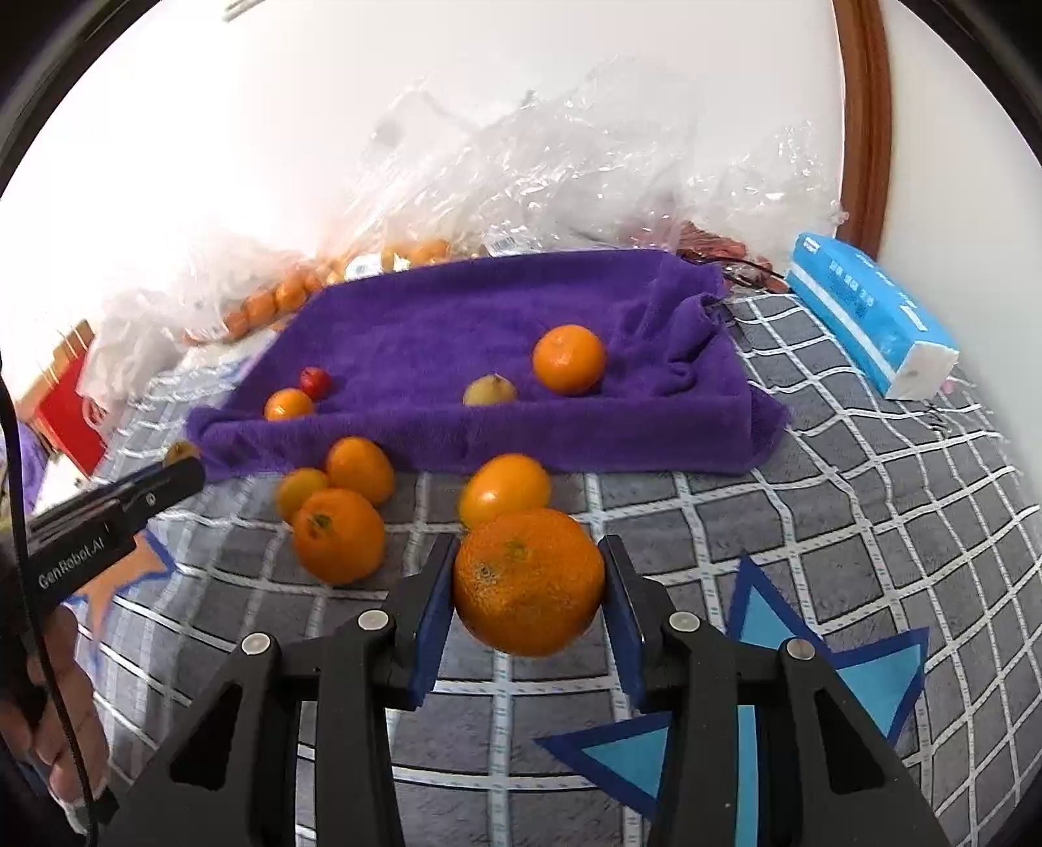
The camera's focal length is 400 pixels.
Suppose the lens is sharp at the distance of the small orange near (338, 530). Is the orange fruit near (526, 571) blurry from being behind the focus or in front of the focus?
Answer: in front of the focus
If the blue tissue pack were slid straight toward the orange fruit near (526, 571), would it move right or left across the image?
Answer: left
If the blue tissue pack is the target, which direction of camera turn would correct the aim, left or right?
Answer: right
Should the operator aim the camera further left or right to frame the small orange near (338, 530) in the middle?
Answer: left
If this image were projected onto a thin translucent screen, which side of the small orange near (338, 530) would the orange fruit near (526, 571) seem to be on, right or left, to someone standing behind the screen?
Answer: left
